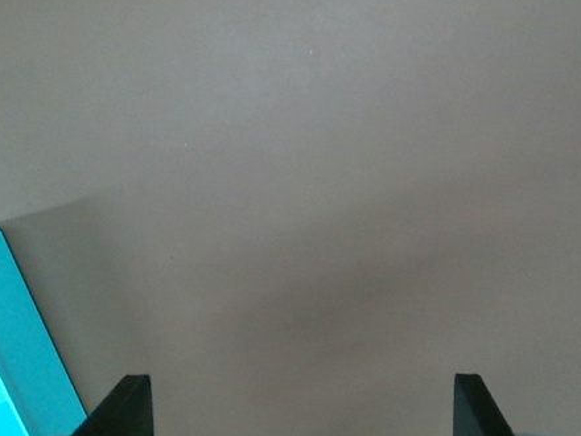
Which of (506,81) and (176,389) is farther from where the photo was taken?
(176,389)

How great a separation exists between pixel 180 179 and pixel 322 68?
0.193 meters

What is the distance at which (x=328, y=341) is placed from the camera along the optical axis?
590 millimetres

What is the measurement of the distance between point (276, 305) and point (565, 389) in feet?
1.162

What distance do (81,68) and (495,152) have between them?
17.64 inches

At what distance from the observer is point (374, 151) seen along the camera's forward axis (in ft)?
1.779

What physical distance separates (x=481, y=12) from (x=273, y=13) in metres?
0.216

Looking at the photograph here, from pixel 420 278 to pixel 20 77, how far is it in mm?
478

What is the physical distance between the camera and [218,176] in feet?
1.833

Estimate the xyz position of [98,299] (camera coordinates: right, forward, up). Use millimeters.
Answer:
(-213, 596, -90)

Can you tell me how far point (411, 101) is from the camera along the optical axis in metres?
0.529

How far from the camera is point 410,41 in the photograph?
0.516 meters

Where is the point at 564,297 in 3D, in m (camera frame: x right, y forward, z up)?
(0.312, 0.562, -0.092)

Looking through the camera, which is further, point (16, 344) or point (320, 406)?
point (320, 406)

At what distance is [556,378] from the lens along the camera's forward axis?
0.582 m

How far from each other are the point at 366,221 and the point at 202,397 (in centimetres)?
27.9

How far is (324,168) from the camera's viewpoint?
1.803 ft

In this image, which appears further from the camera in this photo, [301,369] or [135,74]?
[301,369]

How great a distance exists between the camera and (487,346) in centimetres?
57.9

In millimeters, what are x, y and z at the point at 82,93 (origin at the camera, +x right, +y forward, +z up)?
(-217, 550, 132)

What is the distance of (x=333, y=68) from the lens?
1.729 ft
